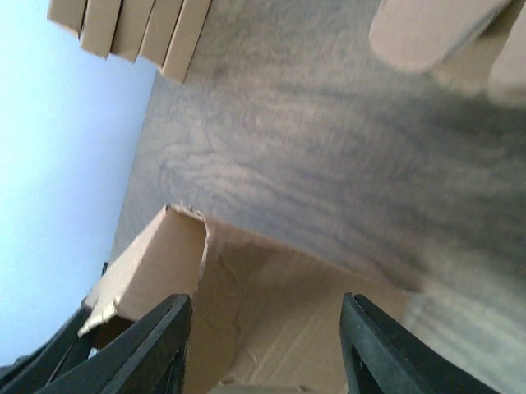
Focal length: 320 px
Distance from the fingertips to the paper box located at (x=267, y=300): 2.0 cm.
